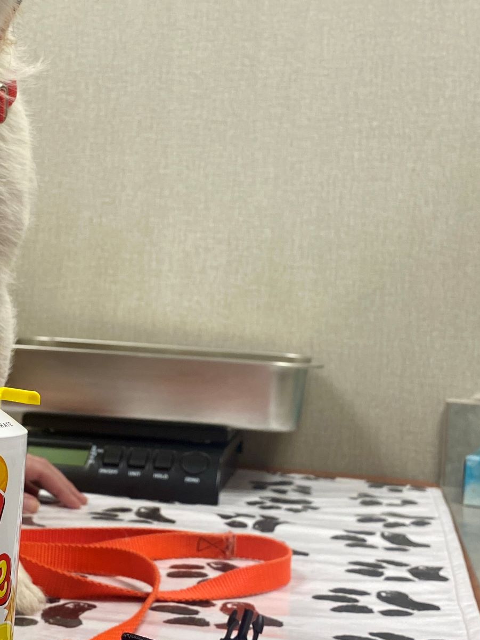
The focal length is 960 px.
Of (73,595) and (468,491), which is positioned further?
(468,491)

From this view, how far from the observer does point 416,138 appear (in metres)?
1.63

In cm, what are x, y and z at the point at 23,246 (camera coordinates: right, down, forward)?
(-40, -14, 174)

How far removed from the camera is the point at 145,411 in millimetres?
1401

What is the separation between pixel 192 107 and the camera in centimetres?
167

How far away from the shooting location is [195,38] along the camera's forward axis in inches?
65.6

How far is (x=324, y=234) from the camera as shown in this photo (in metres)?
1.65

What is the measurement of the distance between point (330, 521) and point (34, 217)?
0.81m

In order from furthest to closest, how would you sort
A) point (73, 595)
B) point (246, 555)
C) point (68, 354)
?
point (68, 354)
point (246, 555)
point (73, 595)

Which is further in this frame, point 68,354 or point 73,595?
point 68,354

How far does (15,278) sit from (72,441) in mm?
362

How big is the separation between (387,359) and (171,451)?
0.46m

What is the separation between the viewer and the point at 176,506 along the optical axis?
1277 millimetres

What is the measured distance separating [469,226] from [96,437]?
27.9 inches

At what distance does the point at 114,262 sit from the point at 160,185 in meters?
0.16

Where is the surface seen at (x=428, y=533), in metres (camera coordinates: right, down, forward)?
(0.22, 0.25, 1.17)

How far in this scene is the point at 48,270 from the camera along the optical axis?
5.63 ft

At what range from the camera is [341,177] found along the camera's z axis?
1648mm

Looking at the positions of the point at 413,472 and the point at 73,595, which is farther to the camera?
the point at 413,472

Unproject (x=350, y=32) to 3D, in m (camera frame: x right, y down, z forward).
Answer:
(0.19, -0.49, 1.63)

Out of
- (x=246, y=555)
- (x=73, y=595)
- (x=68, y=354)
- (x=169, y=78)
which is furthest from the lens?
(x=169, y=78)

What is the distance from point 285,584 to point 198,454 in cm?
44

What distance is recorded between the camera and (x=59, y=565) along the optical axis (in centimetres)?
93
